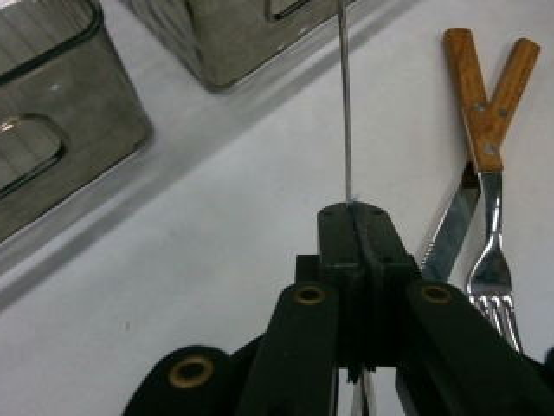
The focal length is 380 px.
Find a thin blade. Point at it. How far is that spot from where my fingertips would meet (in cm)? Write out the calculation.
Where the fingertips would meet: pixel (352, 229), depth ≈ 11.2 cm
Thin blade: pixel (447, 240), depth ≈ 19.4 cm
Ahead = object depth − fingertip depth = 19.4 − 11.2 = 8.2 cm
Right of the fingertips ≈ 5.7 cm
Down from the fingertips ≈ 1.0 cm
Total distance = √(ahead² + right² + down²) = √(8.2² + 5.7² + 1.0²) = 10.0 cm
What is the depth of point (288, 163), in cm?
19.3
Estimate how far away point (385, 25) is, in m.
0.230
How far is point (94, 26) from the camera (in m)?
0.116
